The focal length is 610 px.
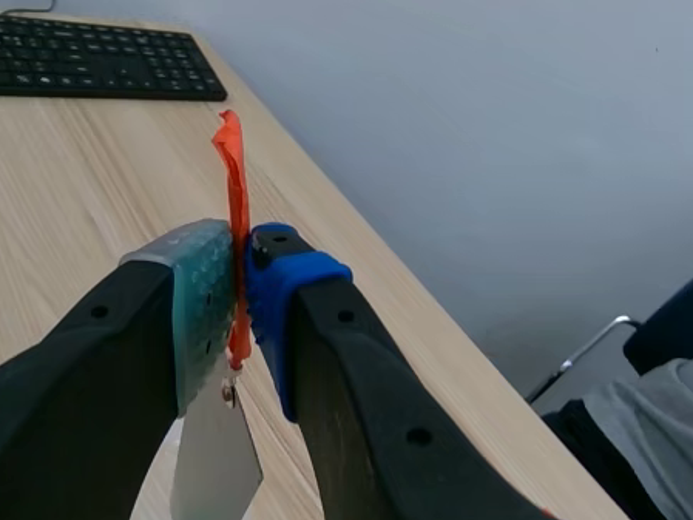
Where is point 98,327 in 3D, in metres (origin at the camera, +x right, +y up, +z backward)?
(-0.034, -0.009, -0.081)

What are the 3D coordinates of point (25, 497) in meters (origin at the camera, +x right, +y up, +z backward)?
(-0.035, -0.026, -0.064)

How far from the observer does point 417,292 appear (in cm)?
54.6

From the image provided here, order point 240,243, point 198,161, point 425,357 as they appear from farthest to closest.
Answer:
point 198,161
point 425,357
point 240,243

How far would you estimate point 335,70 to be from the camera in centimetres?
74.9

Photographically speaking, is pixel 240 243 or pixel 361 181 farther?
pixel 361 181

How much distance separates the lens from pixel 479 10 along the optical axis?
696 millimetres

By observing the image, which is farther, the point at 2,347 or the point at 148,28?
the point at 148,28

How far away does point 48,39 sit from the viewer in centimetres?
55.0

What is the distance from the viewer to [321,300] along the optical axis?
9.5 centimetres

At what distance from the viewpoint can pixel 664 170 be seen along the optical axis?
2.666 ft

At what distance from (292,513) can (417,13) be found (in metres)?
0.57

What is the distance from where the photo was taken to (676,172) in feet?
2.67

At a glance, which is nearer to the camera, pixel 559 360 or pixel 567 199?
pixel 567 199

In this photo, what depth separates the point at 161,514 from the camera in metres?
0.31

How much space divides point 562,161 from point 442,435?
80.8 cm

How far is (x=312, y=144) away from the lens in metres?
0.81

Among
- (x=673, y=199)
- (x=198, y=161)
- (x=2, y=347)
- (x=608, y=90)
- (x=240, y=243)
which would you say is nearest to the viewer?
(x=240, y=243)

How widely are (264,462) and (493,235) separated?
2.008ft

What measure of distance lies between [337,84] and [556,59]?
26.5 centimetres

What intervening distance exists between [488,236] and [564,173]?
0.14 m

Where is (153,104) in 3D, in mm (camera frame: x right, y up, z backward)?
(-190, 154, -577)

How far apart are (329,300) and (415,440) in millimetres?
31
